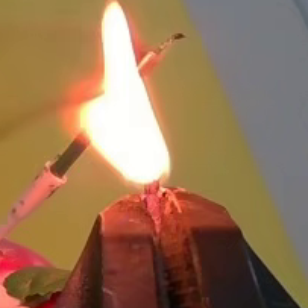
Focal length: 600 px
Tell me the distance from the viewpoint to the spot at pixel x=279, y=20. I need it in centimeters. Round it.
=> 65 cm
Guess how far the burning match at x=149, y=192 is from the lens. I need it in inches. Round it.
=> 4 in
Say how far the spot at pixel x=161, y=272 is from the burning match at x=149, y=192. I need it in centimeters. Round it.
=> 3 cm
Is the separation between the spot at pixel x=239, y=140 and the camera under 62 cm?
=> yes
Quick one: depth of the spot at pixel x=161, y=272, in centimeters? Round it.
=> 8 cm
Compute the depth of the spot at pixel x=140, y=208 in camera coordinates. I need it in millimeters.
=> 94 mm
